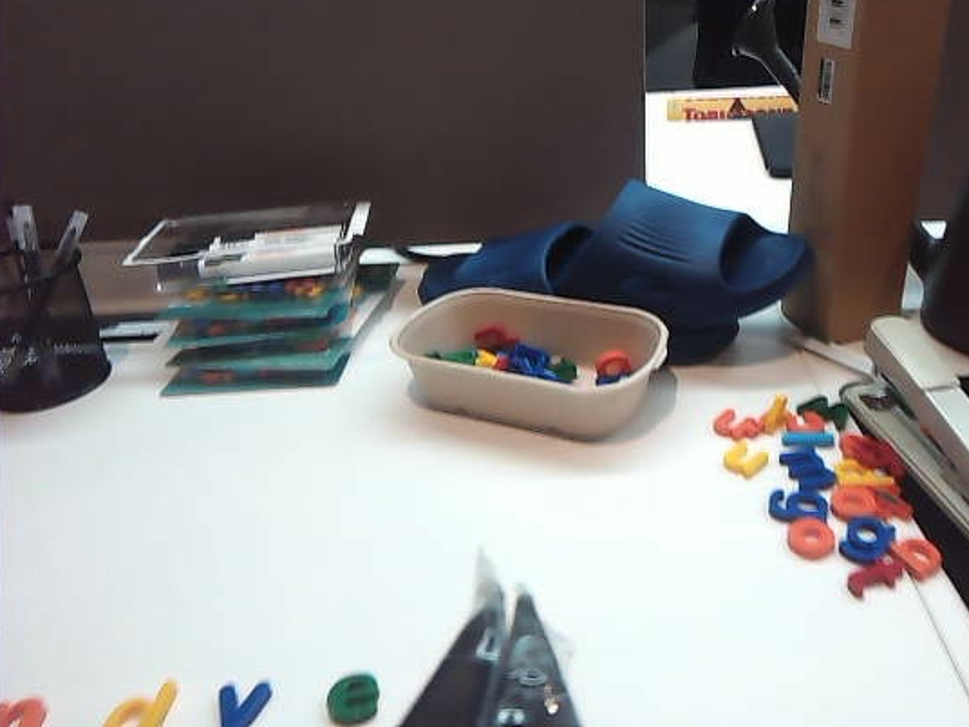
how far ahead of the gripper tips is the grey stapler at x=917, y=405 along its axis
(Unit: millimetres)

316 millimetres

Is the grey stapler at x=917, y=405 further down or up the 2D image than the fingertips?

Up

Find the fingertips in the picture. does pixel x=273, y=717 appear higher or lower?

Lower

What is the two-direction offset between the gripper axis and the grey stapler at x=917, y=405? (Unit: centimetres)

Right 19.6 centimetres, down 22.6 centimetres

